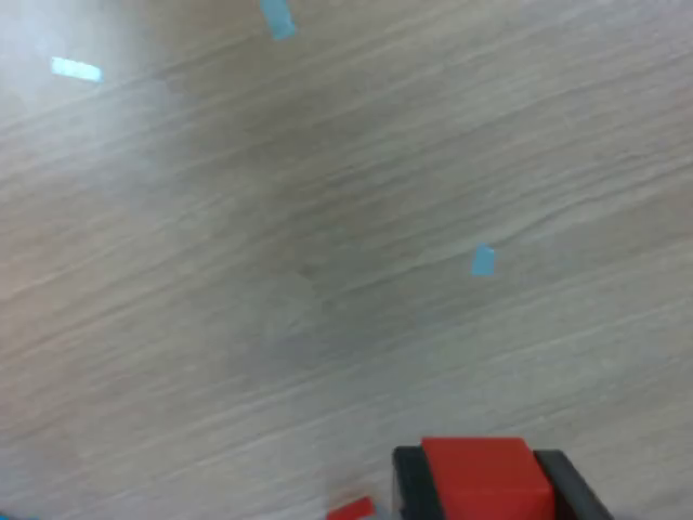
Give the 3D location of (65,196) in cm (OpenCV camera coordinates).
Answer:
(-13.1, -3.1, 31.2)

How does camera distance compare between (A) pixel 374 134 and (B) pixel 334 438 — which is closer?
(A) pixel 374 134

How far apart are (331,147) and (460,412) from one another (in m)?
0.15

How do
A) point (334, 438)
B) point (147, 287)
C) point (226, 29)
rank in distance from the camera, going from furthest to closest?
point (334, 438), point (147, 287), point (226, 29)

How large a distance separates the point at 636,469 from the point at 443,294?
14.6 centimetres

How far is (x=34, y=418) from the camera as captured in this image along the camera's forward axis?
1.098 ft

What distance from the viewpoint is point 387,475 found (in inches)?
13.87

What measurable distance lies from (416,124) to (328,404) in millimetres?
148

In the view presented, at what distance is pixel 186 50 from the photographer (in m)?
0.30

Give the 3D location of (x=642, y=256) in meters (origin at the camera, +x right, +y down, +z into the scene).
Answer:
(0.149, -0.003, 0.334)

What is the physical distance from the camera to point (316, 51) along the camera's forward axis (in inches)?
11.96

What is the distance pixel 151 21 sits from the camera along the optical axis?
0.30 m

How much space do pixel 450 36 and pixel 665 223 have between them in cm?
14.1

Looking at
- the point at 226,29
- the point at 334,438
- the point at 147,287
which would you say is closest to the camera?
the point at 226,29

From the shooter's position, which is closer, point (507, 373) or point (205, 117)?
point (205, 117)

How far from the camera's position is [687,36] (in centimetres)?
31.2

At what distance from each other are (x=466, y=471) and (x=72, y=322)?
0.785 ft

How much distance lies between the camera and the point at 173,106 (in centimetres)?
30.6

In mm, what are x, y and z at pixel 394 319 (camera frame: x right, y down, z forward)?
(25, 29, 334)

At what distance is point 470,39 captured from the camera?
1.005 ft

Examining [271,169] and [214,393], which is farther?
[214,393]

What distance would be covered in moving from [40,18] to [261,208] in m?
0.13

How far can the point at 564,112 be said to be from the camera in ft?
1.04
